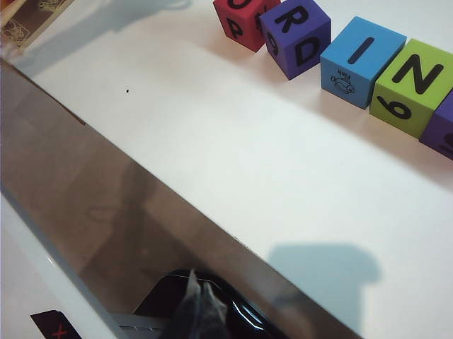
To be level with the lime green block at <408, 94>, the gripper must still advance 7.3 in.
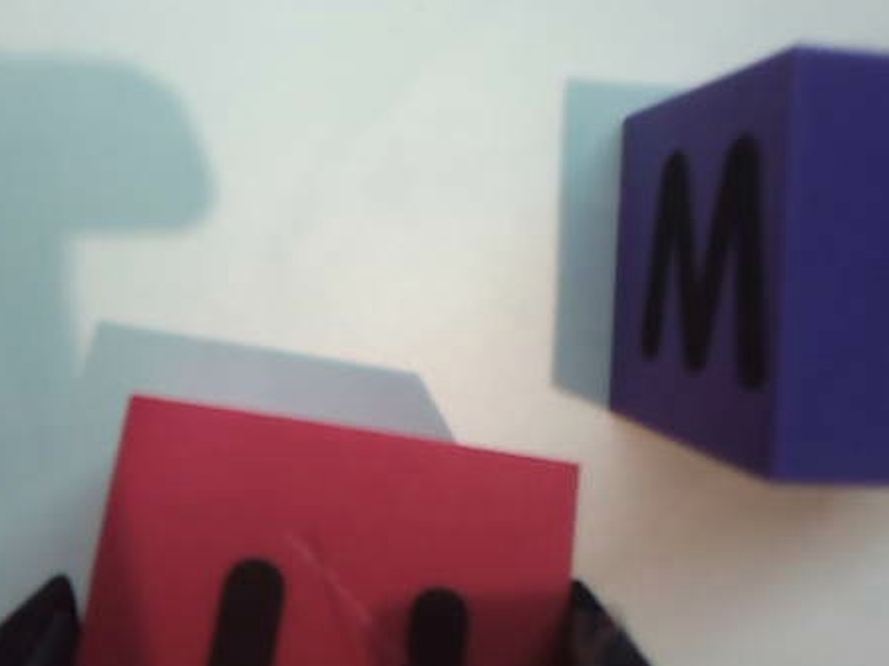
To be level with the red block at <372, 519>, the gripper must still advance 0.3 in.
